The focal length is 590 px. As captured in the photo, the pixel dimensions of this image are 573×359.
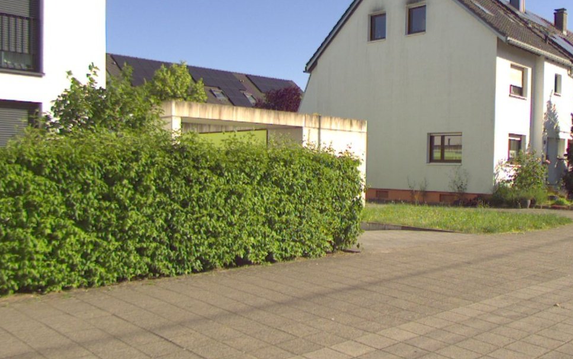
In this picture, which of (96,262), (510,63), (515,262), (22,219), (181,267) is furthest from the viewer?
(510,63)

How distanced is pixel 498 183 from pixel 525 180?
1047 millimetres

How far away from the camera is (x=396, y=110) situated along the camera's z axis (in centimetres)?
2613

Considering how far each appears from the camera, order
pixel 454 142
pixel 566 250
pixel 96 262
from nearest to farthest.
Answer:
pixel 96 262 → pixel 566 250 → pixel 454 142

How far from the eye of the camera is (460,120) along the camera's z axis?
2387cm

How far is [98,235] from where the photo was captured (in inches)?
258

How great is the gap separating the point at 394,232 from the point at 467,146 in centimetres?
1277

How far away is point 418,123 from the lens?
25.3m

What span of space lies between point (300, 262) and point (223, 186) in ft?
4.89

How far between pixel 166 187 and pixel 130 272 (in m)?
1.02

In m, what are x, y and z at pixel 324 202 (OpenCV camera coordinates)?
(0.59, 0.33, 8.92)

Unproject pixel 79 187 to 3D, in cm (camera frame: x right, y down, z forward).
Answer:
(-222, 9, 641)

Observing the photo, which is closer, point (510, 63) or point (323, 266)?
point (323, 266)

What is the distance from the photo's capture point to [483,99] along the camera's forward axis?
2311 centimetres

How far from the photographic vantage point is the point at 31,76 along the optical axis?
37.4 feet

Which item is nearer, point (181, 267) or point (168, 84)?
point (181, 267)

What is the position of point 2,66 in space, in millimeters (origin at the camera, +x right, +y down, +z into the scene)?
(-5226, -1990, 10998)

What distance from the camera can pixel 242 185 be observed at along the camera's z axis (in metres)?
7.63

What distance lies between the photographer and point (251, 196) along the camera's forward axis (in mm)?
7813

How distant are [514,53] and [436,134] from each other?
4.60 meters

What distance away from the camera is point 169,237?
7.04 m

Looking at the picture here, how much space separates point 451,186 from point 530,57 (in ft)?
20.9
